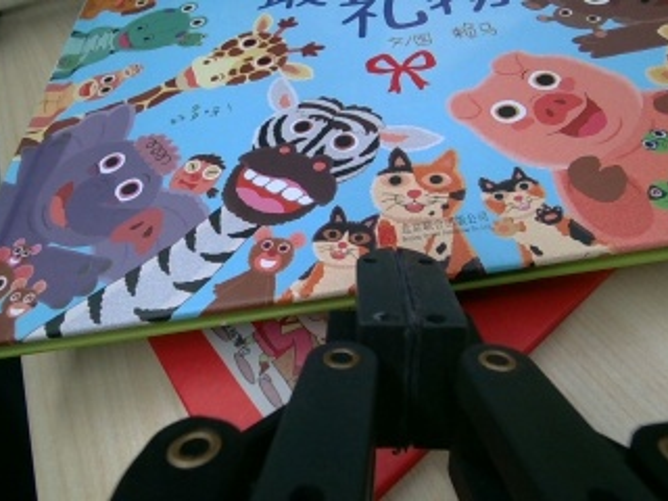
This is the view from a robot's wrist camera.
What's the range from the camera to pixel 249,170? Answer in a sentence. Pixel 249,170 sits about 12.6 centimeters away.
Taking pixel 105,326 as the closer one, how much farther is pixel 437,36? Answer in a sentence. It's 6.0 centimeters deeper.
I'd like to know the distance between pixel 103,464 and pixel 222,176. Tell me briefly. Just about 8.7 centimeters.
Camera-to-pixel 222,176 range? Tell me briefly. About 12.6 centimeters.
Depth reading at pixel 103,464? Tell me briefly. Approximately 12.8 centimeters.
